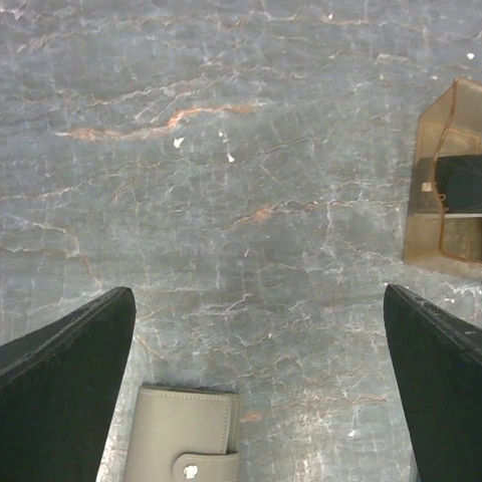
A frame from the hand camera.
The distance from the fingertips to the olive-taupe card holder located at column 183, row 439 is 221 mm.
